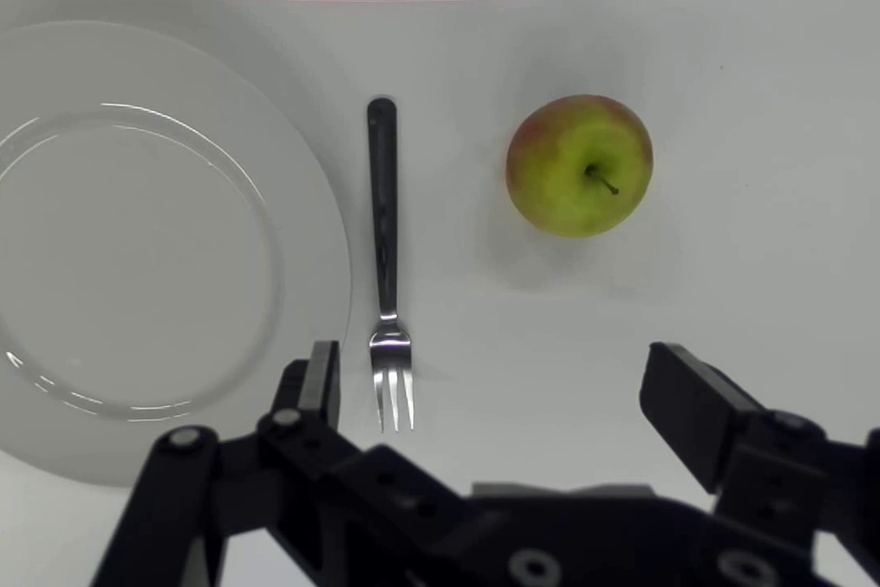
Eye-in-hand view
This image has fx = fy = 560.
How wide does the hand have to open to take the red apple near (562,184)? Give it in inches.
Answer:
2.6 in, roughly.
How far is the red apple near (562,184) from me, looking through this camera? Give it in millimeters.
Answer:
It's about 255 mm away.
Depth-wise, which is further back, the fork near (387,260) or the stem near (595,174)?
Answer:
The fork is farther.
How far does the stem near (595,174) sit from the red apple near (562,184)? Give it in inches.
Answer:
Roughly 0.6 in.
